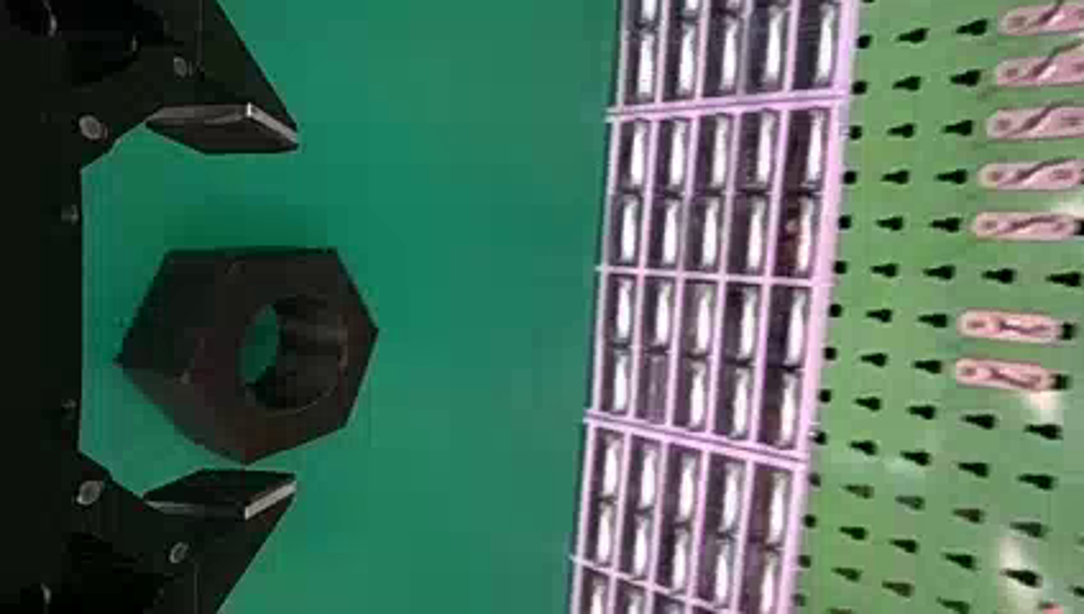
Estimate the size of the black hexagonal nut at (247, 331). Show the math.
Actual size ≈ 8.3 cm
Endpoints: (247, 251), (247, 459)
Size in the image = 459 − 251 = 208 px
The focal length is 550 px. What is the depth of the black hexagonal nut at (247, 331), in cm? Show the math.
Depth = focal length × actual size ÷ size in the image = 550 × 8.3 ÷ 208 = 21.9 cm
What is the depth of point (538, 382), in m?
0.521
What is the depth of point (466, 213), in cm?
40.7
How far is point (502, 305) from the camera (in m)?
0.458
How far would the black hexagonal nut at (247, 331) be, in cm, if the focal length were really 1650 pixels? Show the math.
Depth = focal length × actual size ÷ size in the image = 1650 × 8.3 ÷ 208 = 65.8 cm
